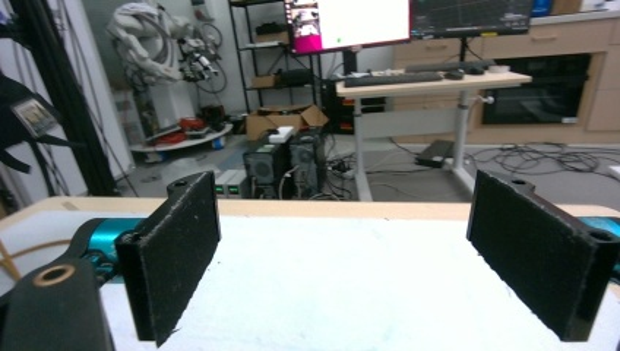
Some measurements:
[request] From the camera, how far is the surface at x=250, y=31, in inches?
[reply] ~119.9 inches.
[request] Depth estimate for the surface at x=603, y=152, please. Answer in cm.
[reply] ~203.5 centimetres.
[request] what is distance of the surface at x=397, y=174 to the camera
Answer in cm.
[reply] ~202.6 centimetres.
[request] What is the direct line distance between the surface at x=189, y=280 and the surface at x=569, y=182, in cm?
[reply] ~223.3 centimetres.
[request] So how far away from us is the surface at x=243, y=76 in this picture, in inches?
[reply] ~118.7 inches.
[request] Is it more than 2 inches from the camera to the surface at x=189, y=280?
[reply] Yes.
